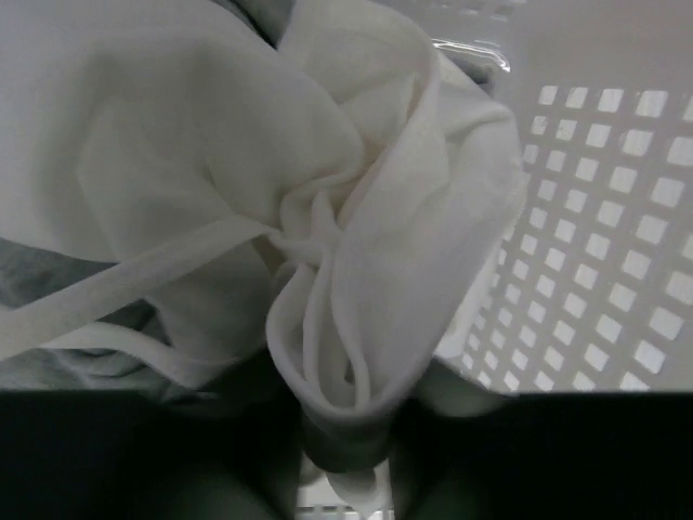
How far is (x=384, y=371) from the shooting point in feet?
0.302

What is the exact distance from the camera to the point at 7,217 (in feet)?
0.376

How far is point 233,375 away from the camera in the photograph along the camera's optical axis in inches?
3.46

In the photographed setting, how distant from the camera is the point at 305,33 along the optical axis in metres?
0.114

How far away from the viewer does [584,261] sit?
131 millimetres

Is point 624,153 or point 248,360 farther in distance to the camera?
point 624,153

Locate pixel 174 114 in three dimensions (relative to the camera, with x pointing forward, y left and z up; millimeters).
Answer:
(109, 45, 39)

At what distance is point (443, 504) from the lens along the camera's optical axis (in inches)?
2.17

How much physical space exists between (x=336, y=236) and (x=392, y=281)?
0.063ft

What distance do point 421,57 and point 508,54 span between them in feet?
0.196

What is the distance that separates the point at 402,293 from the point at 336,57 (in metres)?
0.066

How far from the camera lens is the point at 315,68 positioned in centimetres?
11.6

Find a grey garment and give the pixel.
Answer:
(33,273)

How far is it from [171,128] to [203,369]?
67 mm

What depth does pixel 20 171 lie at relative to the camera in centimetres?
10.8

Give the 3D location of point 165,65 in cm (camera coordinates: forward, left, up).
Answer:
(10.3, 4.5, 4.9)

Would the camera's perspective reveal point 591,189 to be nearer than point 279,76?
No
